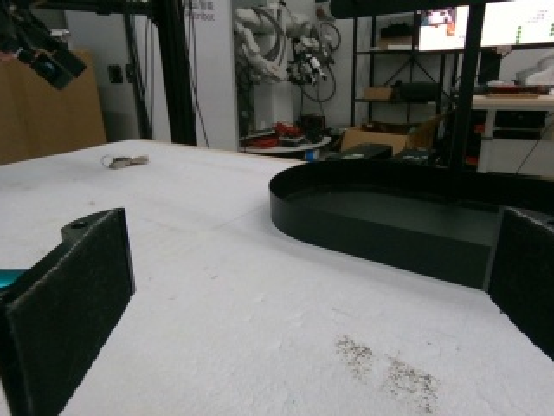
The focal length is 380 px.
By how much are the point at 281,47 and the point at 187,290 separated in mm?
2945

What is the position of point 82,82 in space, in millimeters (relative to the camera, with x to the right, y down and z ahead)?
(-1069, -689, 2022)

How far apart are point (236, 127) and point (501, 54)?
185.2 cm

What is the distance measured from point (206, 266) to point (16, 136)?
2.010 metres

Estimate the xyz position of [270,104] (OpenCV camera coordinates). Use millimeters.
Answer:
(-52, -842, 3072)

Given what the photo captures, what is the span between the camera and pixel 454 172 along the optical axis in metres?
0.353

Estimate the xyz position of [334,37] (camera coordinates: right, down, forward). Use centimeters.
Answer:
(49.2, -145.4, 320.7)

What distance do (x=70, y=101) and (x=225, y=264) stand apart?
210.9 centimetres

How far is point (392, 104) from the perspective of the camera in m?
3.071

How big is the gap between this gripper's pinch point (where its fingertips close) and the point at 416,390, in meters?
0.103

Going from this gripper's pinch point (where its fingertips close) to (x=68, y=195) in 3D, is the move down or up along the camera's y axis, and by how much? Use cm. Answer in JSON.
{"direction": "up", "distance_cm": 2.4}

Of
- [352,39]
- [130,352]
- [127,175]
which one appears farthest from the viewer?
[352,39]

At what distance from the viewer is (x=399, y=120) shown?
306.9cm

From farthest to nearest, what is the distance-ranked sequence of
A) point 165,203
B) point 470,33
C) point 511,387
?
point 165,203 → point 470,33 → point 511,387

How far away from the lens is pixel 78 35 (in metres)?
2.335

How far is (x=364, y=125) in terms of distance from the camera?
2.851 metres

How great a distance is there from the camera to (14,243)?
1.039 feet

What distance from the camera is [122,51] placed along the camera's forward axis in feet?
7.226

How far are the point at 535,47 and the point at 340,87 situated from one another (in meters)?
2.054

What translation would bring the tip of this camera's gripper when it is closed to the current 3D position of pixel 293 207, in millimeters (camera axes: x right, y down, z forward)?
(7, -9, 183)

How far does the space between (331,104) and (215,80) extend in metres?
1.229

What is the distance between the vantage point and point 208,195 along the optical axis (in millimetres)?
419

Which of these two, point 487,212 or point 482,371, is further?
point 487,212

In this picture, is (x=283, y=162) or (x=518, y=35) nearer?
(x=283, y=162)

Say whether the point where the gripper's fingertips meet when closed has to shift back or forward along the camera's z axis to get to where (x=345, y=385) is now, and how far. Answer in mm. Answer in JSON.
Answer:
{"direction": "forward", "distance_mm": 55}

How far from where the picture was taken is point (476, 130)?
7.844 feet

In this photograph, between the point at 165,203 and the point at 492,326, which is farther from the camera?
the point at 165,203
